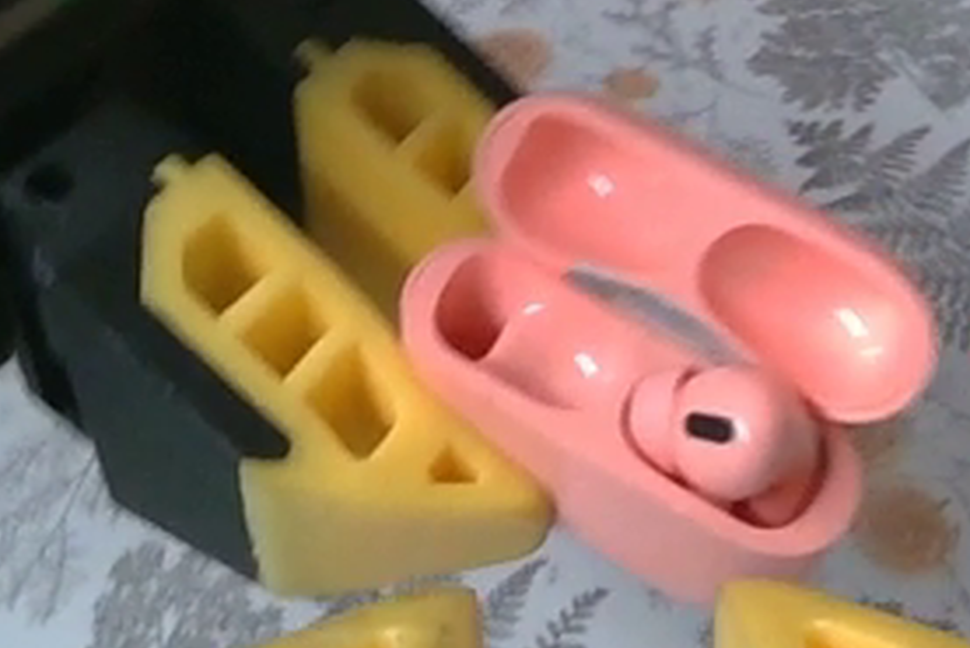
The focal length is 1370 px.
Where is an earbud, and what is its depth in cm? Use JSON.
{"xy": [726, 432], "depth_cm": 15.3}
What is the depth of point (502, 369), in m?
0.171
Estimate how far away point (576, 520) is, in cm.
17.0
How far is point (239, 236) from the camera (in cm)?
16.9
